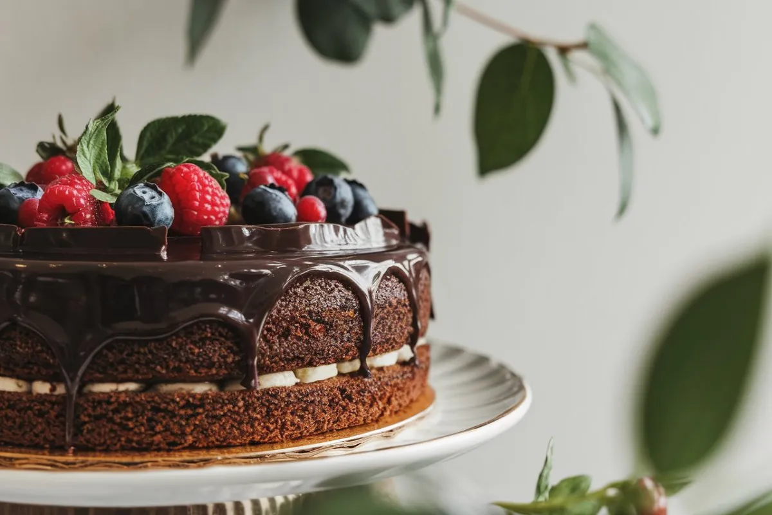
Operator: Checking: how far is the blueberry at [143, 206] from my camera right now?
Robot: ~29 centimetres
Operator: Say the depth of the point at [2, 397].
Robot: ~29 centimetres
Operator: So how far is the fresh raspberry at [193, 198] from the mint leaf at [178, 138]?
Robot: ~3 centimetres
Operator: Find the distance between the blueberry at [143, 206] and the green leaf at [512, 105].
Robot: ~14 centimetres
